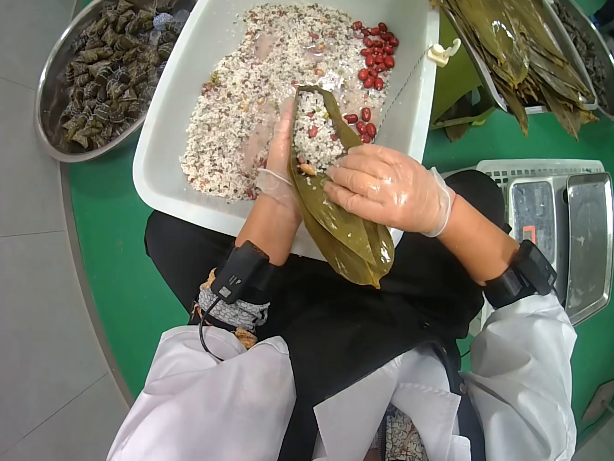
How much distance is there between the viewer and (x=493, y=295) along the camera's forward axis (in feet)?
0.933

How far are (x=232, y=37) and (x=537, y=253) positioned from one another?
2.014 feet

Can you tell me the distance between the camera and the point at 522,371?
168mm

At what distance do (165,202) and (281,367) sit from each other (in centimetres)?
27.0

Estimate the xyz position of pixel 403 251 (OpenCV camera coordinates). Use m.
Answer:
(0.157, 0.034, 0.442)

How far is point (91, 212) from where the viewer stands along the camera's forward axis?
0.878 metres

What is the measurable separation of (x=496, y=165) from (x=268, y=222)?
19.74 inches

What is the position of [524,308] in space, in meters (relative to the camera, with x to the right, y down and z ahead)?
(0.250, 0.086, 0.242)

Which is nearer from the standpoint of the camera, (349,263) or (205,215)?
(349,263)

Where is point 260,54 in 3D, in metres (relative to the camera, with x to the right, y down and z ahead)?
(-0.091, -0.366, 0.502)

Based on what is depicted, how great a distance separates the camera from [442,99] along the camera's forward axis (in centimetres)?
61.4

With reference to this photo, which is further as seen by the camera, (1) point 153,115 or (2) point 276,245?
(1) point 153,115

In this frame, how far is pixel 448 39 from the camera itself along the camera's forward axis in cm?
33.8

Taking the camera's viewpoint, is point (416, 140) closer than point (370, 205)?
No

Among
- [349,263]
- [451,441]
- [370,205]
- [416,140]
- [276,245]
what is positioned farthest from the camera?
[416,140]

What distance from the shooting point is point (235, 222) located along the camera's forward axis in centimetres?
36.6

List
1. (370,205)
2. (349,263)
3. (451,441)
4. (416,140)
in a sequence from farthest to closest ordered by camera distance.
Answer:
(416,140) > (349,263) > (370,205) > (451,441)

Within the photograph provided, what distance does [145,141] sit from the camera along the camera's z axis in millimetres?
361

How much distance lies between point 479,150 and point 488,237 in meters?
0.747

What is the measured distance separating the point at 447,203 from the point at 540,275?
13.7 cm

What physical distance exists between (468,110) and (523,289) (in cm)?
79.3

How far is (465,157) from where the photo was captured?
82.7 centimetres

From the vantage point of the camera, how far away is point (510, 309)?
0.833ft
